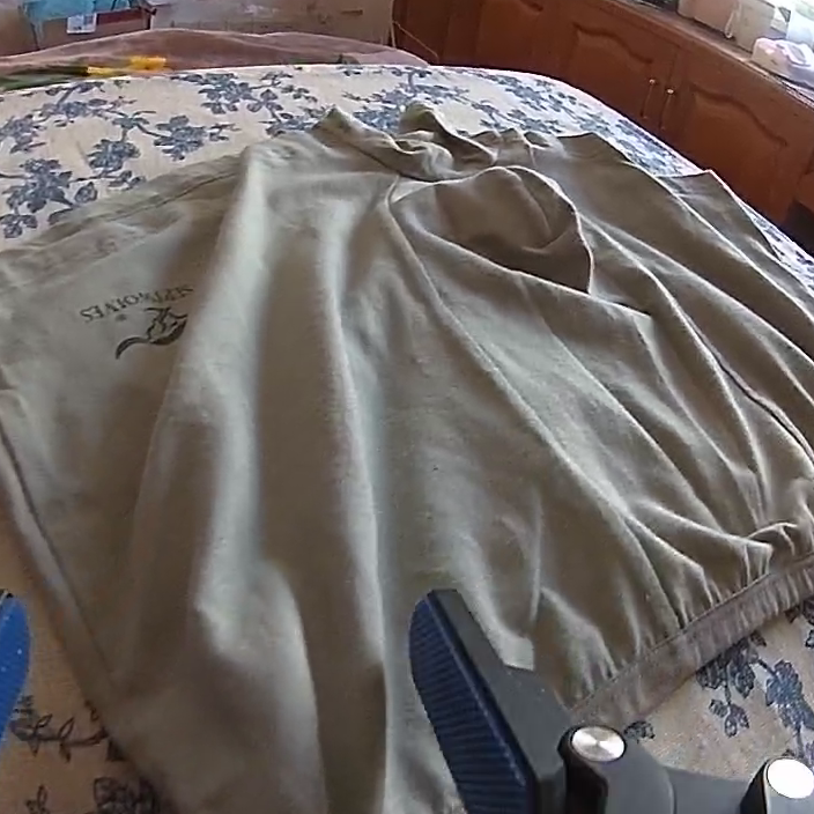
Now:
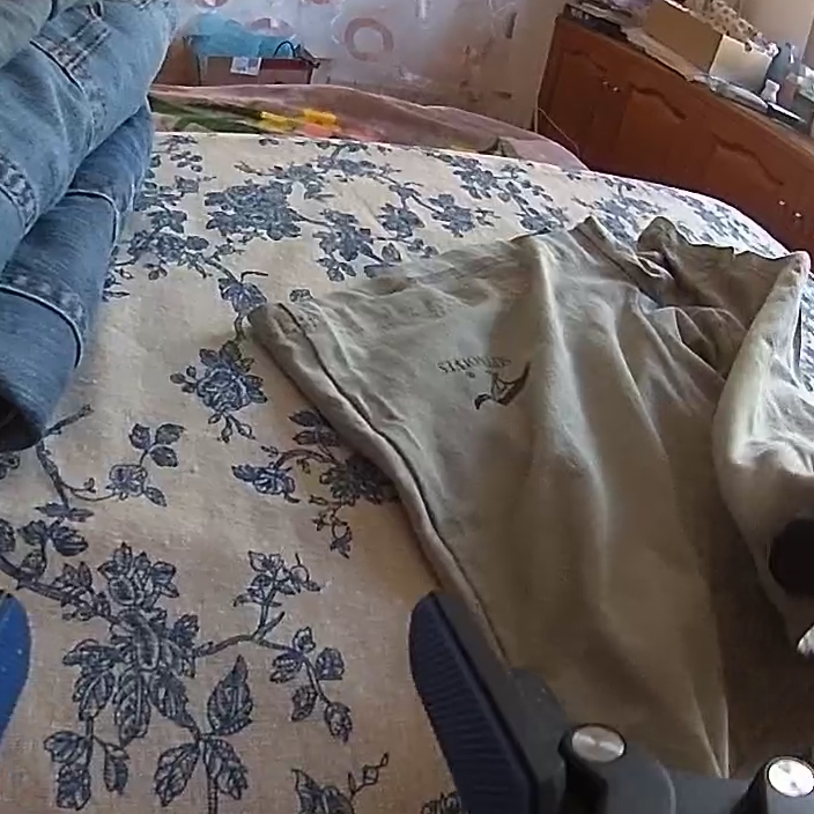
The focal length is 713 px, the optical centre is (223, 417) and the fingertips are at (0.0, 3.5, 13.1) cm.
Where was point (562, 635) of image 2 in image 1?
[162, 637]
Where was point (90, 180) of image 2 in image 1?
out of view
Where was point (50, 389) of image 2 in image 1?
out of view
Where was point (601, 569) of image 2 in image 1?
[221, 547]
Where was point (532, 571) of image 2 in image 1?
[137, 557]
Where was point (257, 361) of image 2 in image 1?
out of view
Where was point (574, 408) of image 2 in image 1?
[234, 340]
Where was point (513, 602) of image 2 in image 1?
[118, 599]
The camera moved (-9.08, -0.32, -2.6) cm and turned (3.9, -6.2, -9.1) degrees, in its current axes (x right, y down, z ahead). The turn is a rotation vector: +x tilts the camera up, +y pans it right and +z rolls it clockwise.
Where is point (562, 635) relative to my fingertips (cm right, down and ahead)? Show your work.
In image 1: (162, 637)
Lens distortion: too large to triangulate
Depth by eye ≈ 16.1 cm
Right of the camera ≈ 8.6 cm
Down from the camera ≈ 5.6 cm
Offset = (right, down, depth) - fingertips = (8.6, 5.6, 16.1) - (0.0, 3.5, 13.1) = (8.6, 2.1, 3.0) cm
Would the fingertips close on that exact spot? no
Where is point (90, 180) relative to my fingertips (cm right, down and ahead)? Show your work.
In image 1: out of view, so can't triangulate
Depth by eye ≈ 25.4 cm
Right of the camera ≈ -5.0 cm
Down from the camera ≈ -8.9 cm
Offset = (right, down, depth) - fingertips = (-5.0, -8.9, 25.4) - (0.0, 3.5, 13.1) = (-5.0, -12.4, 12.3) cm
Would the fingertips close on that exact spot? no
